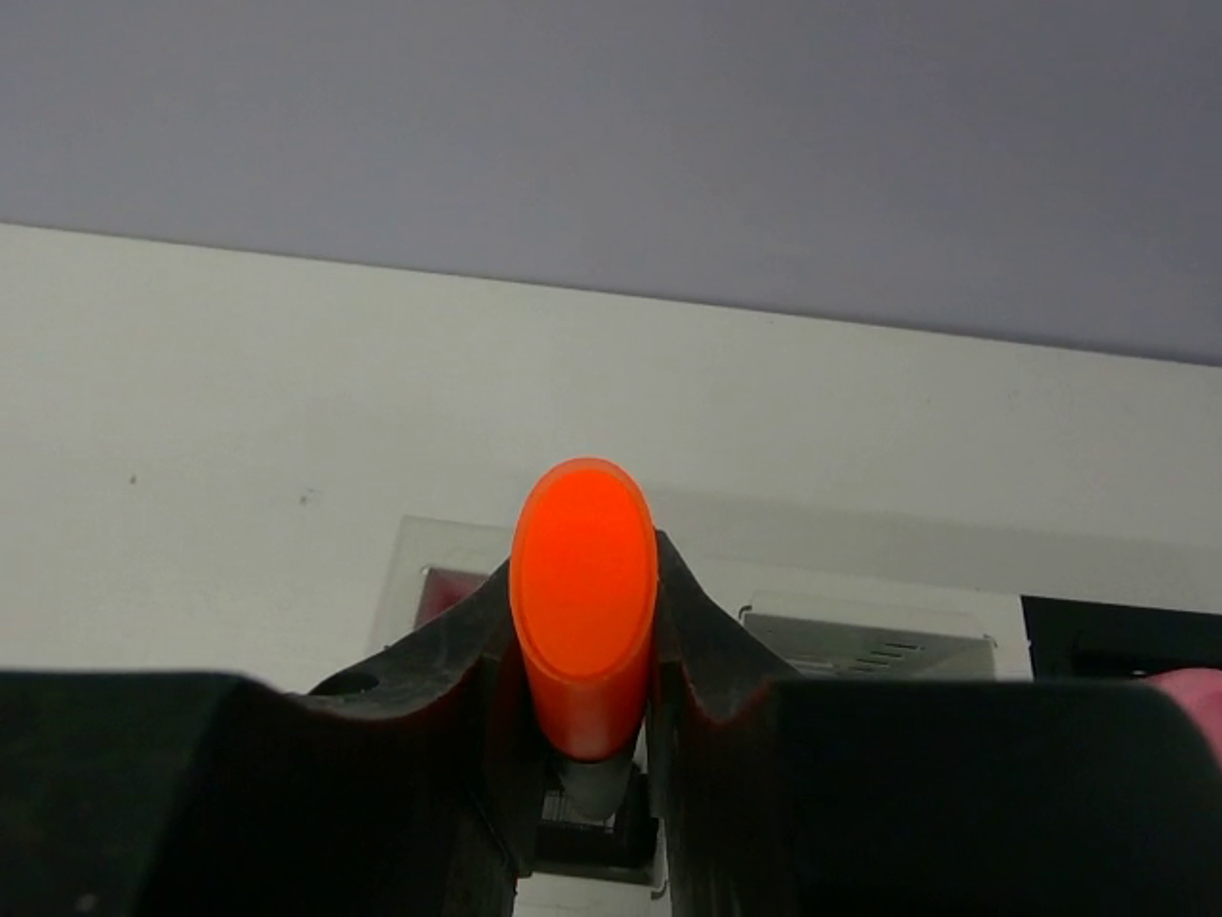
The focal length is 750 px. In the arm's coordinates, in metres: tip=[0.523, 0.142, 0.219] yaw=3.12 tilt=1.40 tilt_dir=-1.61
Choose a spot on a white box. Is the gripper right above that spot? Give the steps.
White box: pixel (436, 556)
Going straight down, the gripper lands at: (587, 732)
Offset right in the image ≈ -0.046 m
Offset up in the image ≈ 0.024 m
Image right, in the arm's axes = (cos(yaw), sin(yaw)) = (cos(3.12), sin(3.12)) = (-1.000, 0.022)
Image up, in the arm's axes = (-sin(yaw), cos(yaw)) = (-0.022, -1.000)
Move = offset right × image right + offset up × image up = -0.046 × (-1.000, 0.022) + 0.024 × (-0.022, -1.000) = (0.045, -0.025) m
New position = tip + move = (0.523, 0.142) + (0.045, -0.025) = (0.568, 0.117) m
Length of the move = √(0.045² + (-0.025)²) = 0.051 m
Lined up (within 0.02 m)? 0.051 ≥ 0.02, so no
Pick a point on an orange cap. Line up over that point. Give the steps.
Orange cap: pixel (585, 608)
Going straight down, the gripper lands at: (587, 732)
Offset right in the image ≈ -0.002 m
Offset up in the image ≈ -0.029 m (measured in the arm's xy plane; from this camera angle, the point appears above the landing spot)
Image right, in the arm's axes = (cos(yaw), sin(yaw)) = (cos(3.12), sin(3.12)) = (-1.000, 0.022)
Image up, in the arm's axes = (-sin(yaw), cos(yaw)) = (-0.022, -1.000)
Move = offset right × image right + offset up × image up = -0.002 × (-1.000, 0.022) + (-0.029) × (-0.022, -1.000) = (0.003, 0.029) m
New position = tip + move = (0.523, 0.142) + (0.003, 0.029) = (0.526, 0.171) m
Length of the move = √(0.003² + 0.029²) = 0.029 m
Lined up before the move (within 0.02 m)? 0.029 ≥ 0.02, so no
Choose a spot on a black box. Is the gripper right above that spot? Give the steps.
Black box: pixel (1117, 631)
Going straight down, the gripper lands at: (587, 732)
Offset right in the image ≈ 0.157 m
Offset up in the image ≈ 0.007 m
Image right, in the arm's axes = (cos(yaw), sin(yaw)) = (cos(3.12), sin(3.12)) = (-1.000, 0.022)
Image up, in the arm's axes = (-sin(yaw), cos(yaw)) = (-0.022, -1.000)
Move = offset right × image right + offset up × image up = 0.157 × (-1.000, 0.022) + 0.007 × (-0.022, -1.000) = (-0.157, -0.004) m
New position = tip + move = (0.523, 0.142) + (-0.157, -0.004) = (0.366, 0.138) m
Length of the move = √((-0.157)² + (-0.004)²) = 0.157 m
Lined up (within 0.02 m)? 0.157 ≥ 0.02, so no
